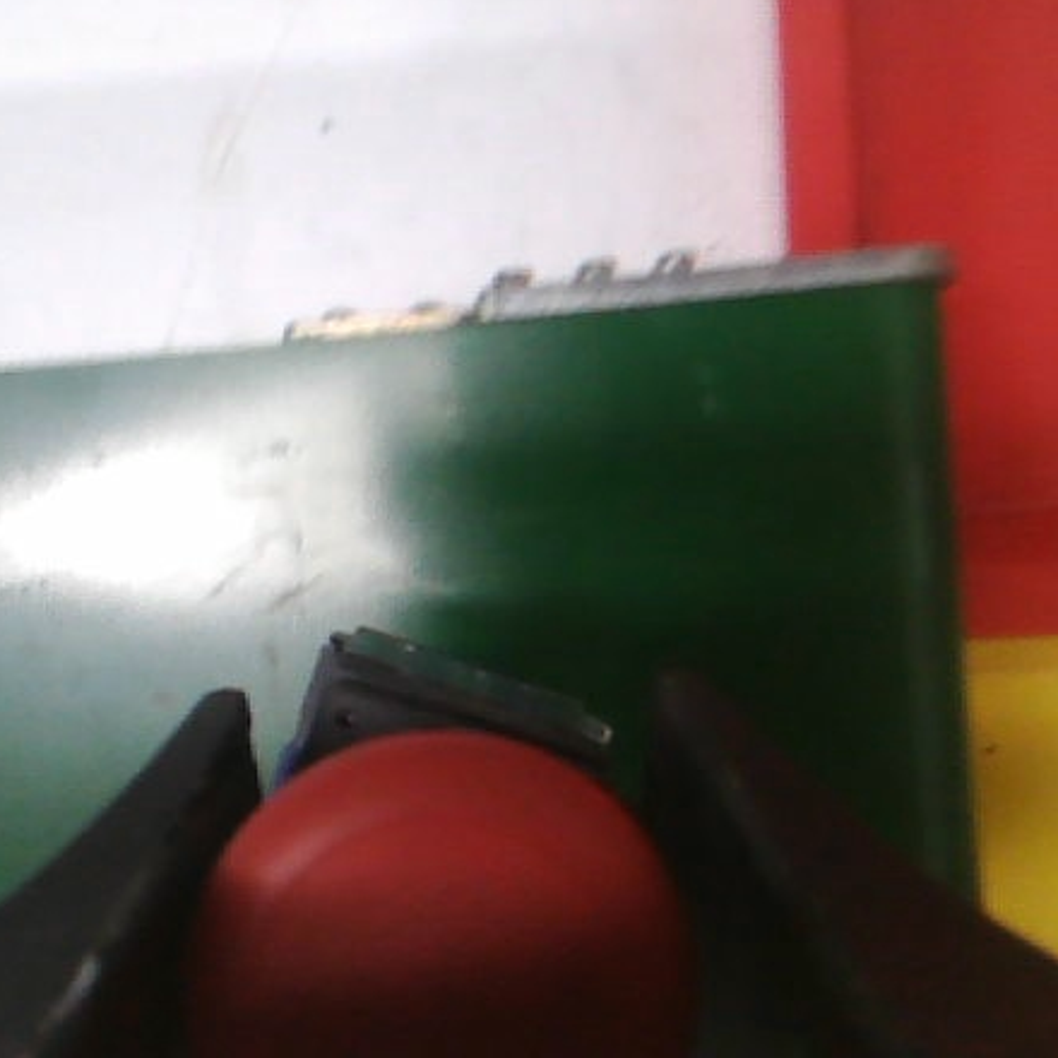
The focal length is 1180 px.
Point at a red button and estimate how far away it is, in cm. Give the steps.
Position in the image: (436, 890)
Opposite edges: (207, 894), (674, 894)
Apparent size = 674 - 207 = 467 px
Physical size ~ 3.2 cm
Depth = focal length * physical size / apparent size = 1180 * 3.2 / 467 = 8.1 cm
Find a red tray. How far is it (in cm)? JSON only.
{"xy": [1049, 220], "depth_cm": 26.0}
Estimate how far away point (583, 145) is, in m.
0.270
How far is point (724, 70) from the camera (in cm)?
26.9
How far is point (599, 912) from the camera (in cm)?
7.4
